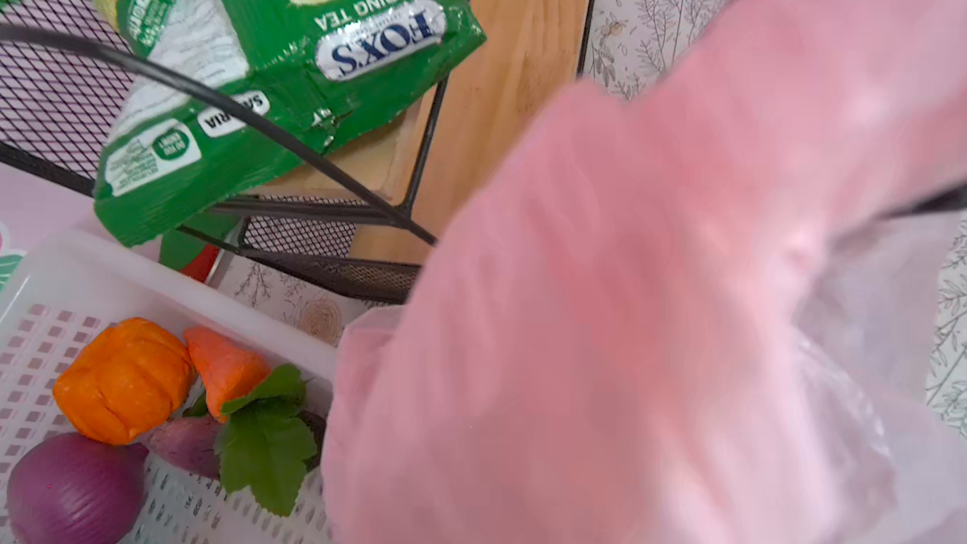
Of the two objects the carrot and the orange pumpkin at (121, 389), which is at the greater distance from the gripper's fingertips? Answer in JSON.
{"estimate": "orange pumpkin"}
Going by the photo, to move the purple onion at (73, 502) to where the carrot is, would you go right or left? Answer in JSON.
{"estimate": "right"}
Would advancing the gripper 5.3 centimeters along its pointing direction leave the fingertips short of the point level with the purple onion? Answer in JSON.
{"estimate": true}
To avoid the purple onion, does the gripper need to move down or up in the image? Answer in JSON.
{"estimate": "up"}
